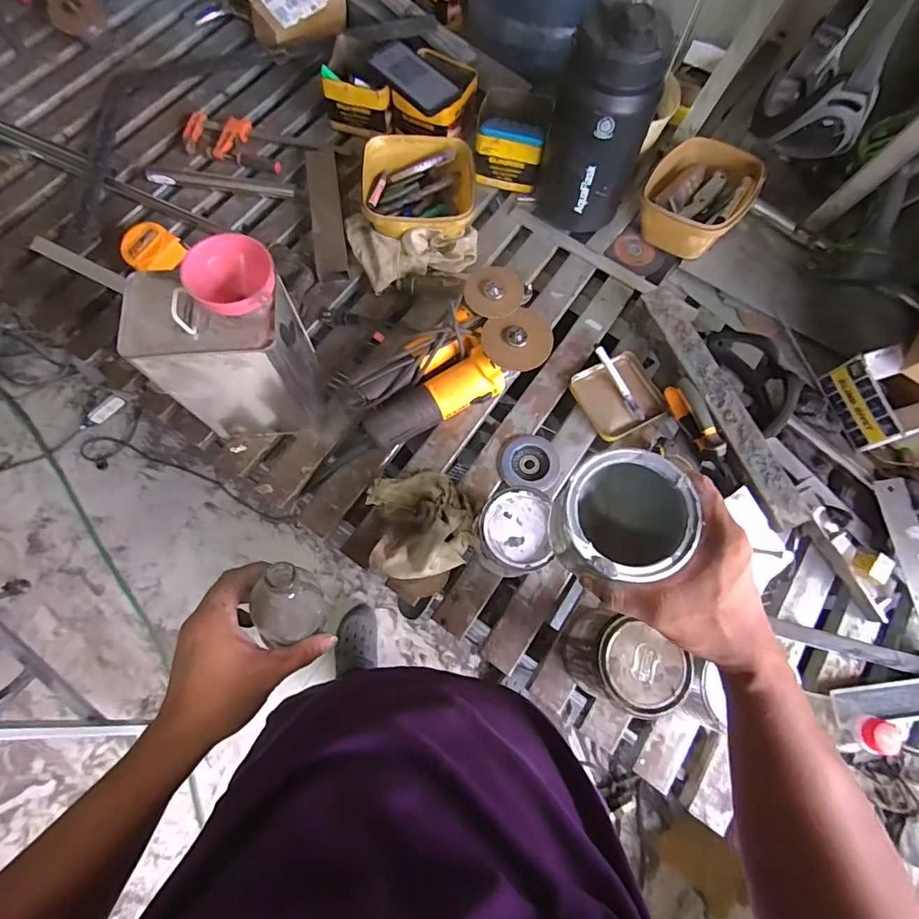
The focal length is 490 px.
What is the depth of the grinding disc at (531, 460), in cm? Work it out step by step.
Endpoints: (496, 463), (559, 463)
Physical size: about 9.2 cm
Size in the image = 559 - 496 = 63 px
Distance from the camera = focal length * physical size / size in the image = 490 * 9.2 / 63 = 71.6 cm
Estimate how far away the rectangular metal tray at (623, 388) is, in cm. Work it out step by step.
Endpoints: (597, 348), (647, 424)
Physical size: about 14.2 cm
Size in the image = sqrt((647 - 597)^2 + (424 - 348)^2) = 91 px
Distance from the camera = focal length * physical size / size in the image = 490 * 14.2 / 91 = 76.5 cm
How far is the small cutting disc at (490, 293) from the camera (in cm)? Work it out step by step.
Endpoints: (462, 292), (525, 292)
Physical size: about 8.9 cm
Size in the image = 525 - 462 = 63 px
Distance from the camera = focal length * physical size / size in the image = 490 * 8.9 / 63 = 69.2 cm
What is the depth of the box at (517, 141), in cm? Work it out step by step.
Endpoints: (520, 88), (497, 188)
Physical size: about 17.4 cm
Size in the image = sqrt((520 - 497)^2 + (188 - 88)^2) = 103 px
Distance from the camera = focal length * physical size / size in the image = 490 * 17.4 / 103 = 82.8 cm
